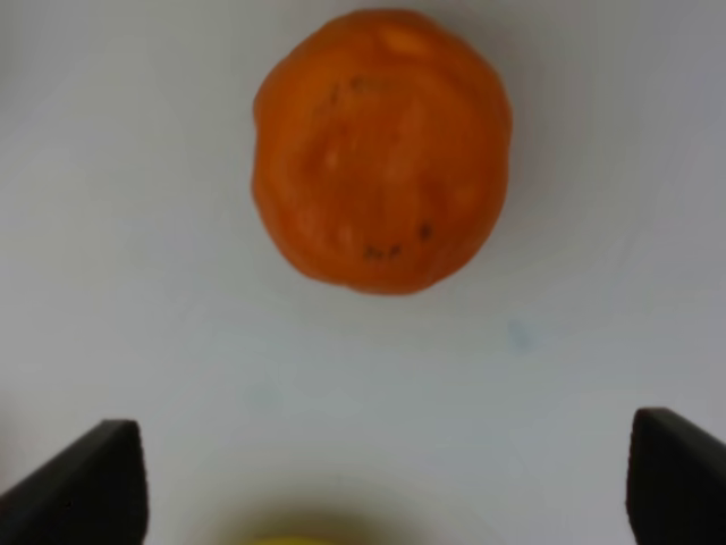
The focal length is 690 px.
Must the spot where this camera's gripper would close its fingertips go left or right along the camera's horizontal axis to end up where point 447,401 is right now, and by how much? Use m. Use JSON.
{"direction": "right", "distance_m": 0.027}

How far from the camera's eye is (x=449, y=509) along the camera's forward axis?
259 mm

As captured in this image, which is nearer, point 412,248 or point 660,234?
point 412,248

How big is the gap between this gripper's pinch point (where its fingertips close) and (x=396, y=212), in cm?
7.7

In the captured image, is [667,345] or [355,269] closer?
[355,269]

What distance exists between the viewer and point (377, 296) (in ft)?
0.800

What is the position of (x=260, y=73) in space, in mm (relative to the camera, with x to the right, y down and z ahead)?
(-35, -67, 231)

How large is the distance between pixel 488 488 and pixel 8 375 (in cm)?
18.0

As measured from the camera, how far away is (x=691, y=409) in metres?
0.248

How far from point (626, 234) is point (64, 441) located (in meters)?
0.215

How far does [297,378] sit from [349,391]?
19mm

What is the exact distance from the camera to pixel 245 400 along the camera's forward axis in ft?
0.829

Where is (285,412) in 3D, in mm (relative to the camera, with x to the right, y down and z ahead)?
(-29, 51, 253)

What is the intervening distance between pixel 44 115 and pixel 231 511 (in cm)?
15.6

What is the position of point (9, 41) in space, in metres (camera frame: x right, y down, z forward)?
(-0.118, -0.077, 0.232)

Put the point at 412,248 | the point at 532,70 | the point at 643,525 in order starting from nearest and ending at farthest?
the point at 643,525 → the point at 412,248 → the point at 532,70

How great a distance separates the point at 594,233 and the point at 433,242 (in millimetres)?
81

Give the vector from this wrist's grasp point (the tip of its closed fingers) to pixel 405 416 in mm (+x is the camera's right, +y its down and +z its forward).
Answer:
(12, 22, 132)

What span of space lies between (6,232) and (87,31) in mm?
75

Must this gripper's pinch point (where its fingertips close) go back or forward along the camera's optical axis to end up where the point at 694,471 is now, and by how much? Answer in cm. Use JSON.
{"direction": "back", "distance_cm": 2.3}

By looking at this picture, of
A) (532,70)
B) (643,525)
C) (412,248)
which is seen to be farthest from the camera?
(532,70)

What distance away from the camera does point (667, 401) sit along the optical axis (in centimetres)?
24.8

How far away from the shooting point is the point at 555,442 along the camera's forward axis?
0.827ft

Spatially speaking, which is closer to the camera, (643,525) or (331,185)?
(643,525)

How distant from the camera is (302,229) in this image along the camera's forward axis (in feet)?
0.614

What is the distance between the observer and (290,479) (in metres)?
0.258

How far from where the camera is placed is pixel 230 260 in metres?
0.243
